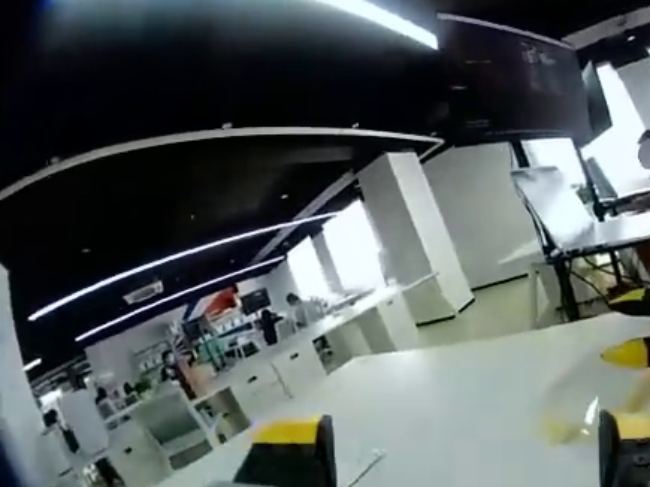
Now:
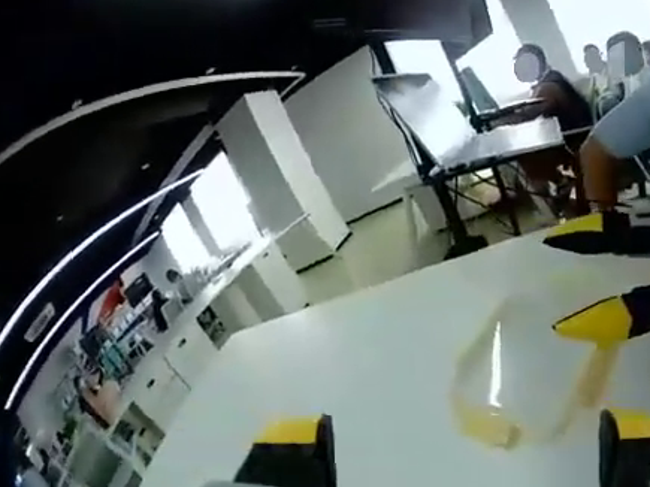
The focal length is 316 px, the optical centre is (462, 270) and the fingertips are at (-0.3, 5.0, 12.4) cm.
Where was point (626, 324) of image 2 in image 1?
[644, 356]
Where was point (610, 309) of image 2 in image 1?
[634, 346]
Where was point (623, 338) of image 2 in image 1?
[644, 366]
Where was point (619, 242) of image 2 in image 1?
out of view
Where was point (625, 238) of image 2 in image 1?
out of view
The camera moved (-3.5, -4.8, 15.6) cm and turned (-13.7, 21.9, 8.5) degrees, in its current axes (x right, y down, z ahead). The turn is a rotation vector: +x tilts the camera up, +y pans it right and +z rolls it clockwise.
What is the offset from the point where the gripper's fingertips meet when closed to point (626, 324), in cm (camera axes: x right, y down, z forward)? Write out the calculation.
Match in image 1: (644, 356)
Lens distortion: too large to triangulate
Depth by eye ≈ 17.5 cm
Right of the camera ≈ 10.2 cm
Down from the camera ≈ 3.4 cm
From the fingertips = (right, down, depth) - fingertips = (10.2, 3.4, 17.5) - (-0.3, 5.0, 12.4) = (10.5, -1.6, 5.1) cm
Between the fingers? no
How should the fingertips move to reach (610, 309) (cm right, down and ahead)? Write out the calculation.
Match in image 1: (634, 346)
Lens distortion: too large to triangulate
Depth by eye ≈ 18.0 cm
Right of the camera ≈ 9.2 cm
Down from the camera ≈ 2.5 cm
From the fingertips = (right, down, depth) - fingertips = (9.2, 2.5, 18.0) - (-0.3, 5.0, 12.4) = (9.5, -2.5, 5.6) cm
Between the fingers? no
